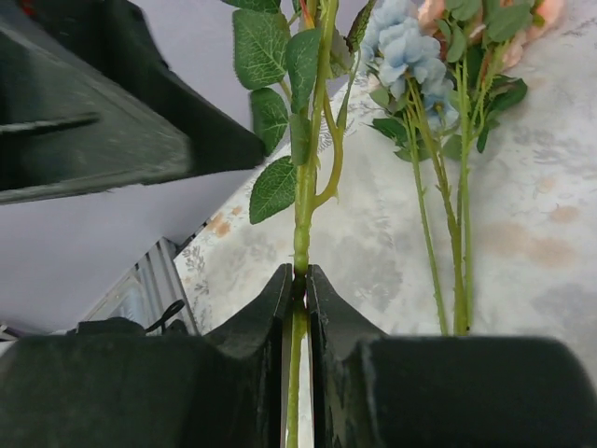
(1) Is the gap between the camera and the point at [574, 47] smaller than 60 cm? Return a boolean.
Solution: True
(2) How far into the scene is the point at [575, 131], counting from the camera? Tell me briefly.
Solution: I'd estimate 35.0 cm.
(3) Along the viewing direction, how far away is the point at [265, 36]? Tell me briefly.
Solution: It's about 13.9 cm away.
